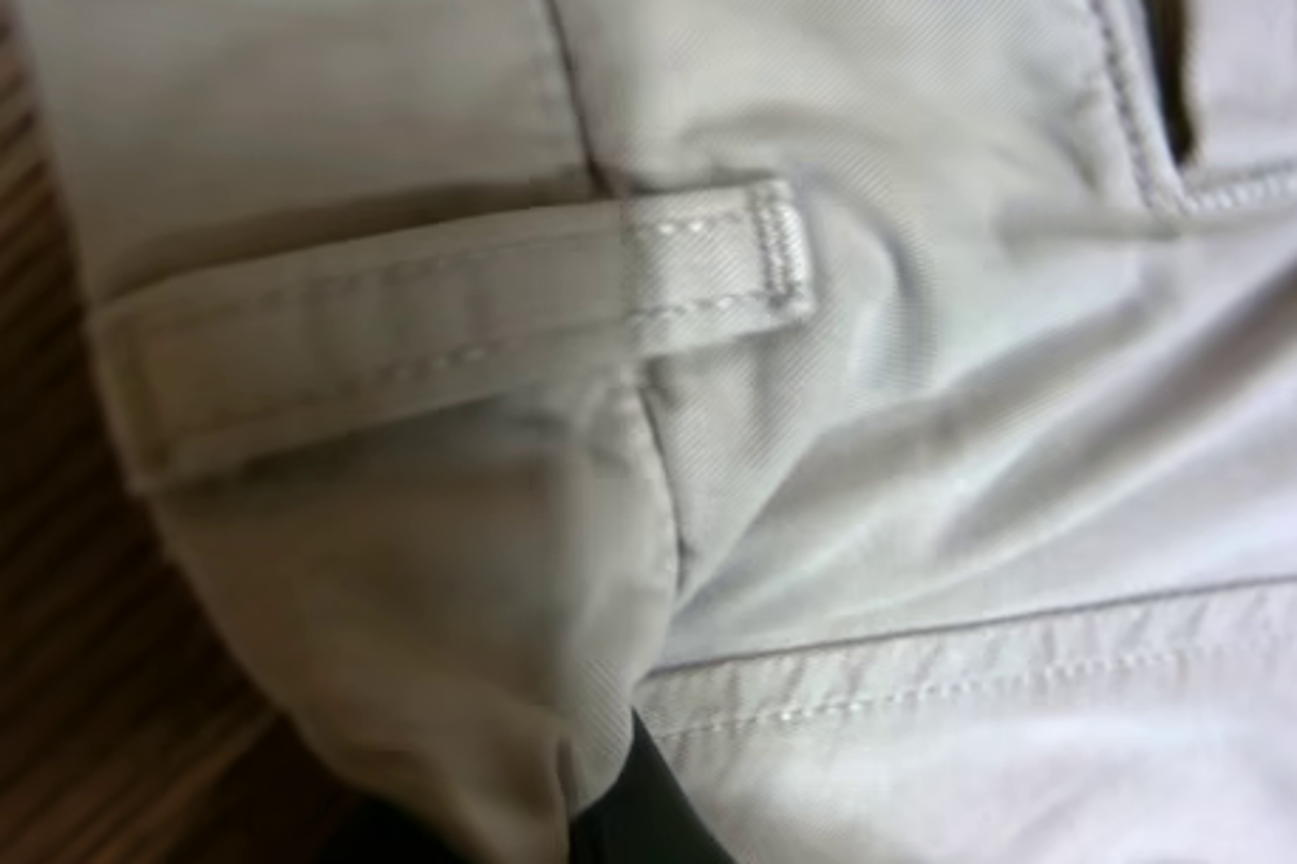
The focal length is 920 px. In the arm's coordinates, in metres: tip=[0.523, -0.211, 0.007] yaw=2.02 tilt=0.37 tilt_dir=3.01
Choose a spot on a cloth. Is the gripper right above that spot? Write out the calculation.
Cloth: pixel (734, 378)
Where the gripper would land: (526, 683)
Offset right in the image ≈ 0.021 m
Offset up in the image ≈ 0.032 m
Image right, in the arm's axes = (cos(yaw), sin(yaw)) = (cos(2.02), sin(2.02)) = (-0.434, 0.901)
Image up, in the arm's axes = (-sin(yaw), cos(yaw)) = (-0.901, -0.434)
Move = offset right × image right + offset up × image up = 0.021 × (-0.434, 0.901) + 0.032 × (-0.901, -0.434) = (-0.038, 0.005) m
New position = tip + move = (0.523, -0.211) + (-0.038, 0.005) = (0.485, -0.206) m
Distance to move = √((-0.038)² + 0.005²) = 0.038 m
Lined up (within 0.02 m)? 0.038 ≥ 0.02, so no
